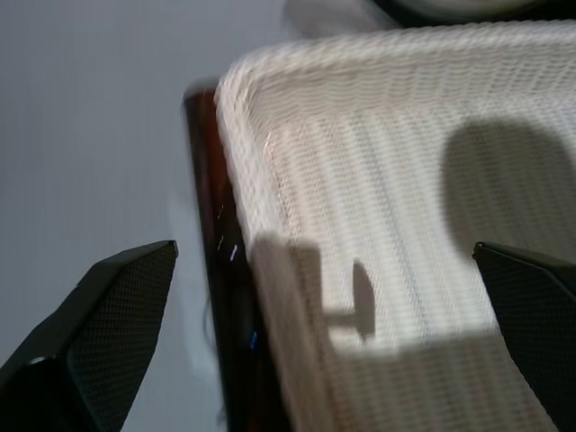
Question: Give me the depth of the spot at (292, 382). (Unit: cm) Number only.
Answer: 20.0

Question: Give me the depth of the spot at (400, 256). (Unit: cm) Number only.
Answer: 28.2

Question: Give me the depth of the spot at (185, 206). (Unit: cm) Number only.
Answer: 30.0

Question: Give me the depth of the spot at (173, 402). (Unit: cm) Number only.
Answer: 26.4

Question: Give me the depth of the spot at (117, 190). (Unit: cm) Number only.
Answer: 30.1

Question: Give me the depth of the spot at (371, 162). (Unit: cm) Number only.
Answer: 30.2

